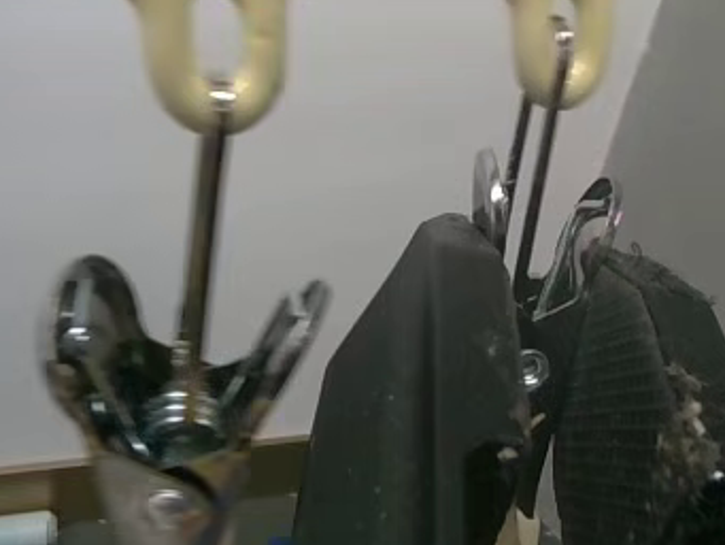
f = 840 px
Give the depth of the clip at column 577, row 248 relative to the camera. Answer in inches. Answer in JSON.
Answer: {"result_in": 3.9}
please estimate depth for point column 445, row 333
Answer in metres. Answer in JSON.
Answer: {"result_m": 0.074}
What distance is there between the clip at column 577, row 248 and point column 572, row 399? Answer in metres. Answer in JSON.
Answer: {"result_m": 0.022}
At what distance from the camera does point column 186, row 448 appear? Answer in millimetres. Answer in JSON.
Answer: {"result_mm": 129}
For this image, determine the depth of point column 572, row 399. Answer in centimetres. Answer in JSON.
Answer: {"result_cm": 8.5}
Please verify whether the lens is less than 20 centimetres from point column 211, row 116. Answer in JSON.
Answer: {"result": true}
